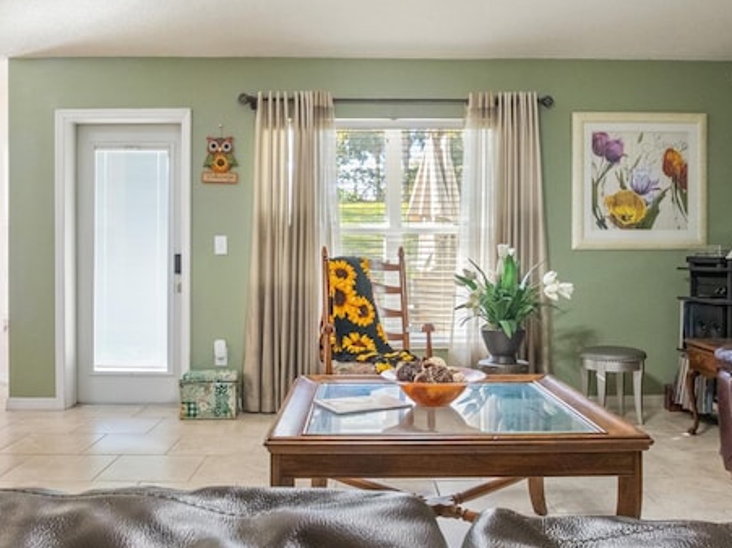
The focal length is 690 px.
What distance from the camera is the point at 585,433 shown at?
220 centimetres

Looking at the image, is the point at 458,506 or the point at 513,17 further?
the point at 513,17

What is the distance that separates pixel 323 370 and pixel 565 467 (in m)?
2.16

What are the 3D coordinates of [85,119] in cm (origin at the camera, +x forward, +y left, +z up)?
(477, 195, 108)

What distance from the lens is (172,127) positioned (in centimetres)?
489

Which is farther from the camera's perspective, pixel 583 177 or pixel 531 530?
pixel 583 177

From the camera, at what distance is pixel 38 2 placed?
4.04 m

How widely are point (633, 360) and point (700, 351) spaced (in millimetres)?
387

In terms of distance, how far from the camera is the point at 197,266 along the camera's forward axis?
189 inches

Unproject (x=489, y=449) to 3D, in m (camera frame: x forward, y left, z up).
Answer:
(2.13, -0.38, -0.54)

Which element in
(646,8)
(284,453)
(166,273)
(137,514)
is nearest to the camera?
(137,514)

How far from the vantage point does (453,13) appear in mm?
4227

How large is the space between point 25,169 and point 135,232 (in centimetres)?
84

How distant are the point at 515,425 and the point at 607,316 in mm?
2776

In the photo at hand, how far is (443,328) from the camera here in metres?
4.84

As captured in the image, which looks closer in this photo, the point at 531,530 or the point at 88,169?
the point at 531,530

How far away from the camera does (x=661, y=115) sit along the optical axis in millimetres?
4771

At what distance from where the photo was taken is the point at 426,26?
4.36 metres

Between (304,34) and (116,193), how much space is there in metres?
1.77

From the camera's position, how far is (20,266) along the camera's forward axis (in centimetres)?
479

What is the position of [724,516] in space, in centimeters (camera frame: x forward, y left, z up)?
(289, -150, -101)

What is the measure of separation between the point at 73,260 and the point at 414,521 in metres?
4.85

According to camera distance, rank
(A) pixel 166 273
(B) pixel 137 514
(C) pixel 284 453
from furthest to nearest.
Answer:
(A) pixel 166 273
(C) pixel 284 453
(B) pixel 137 514
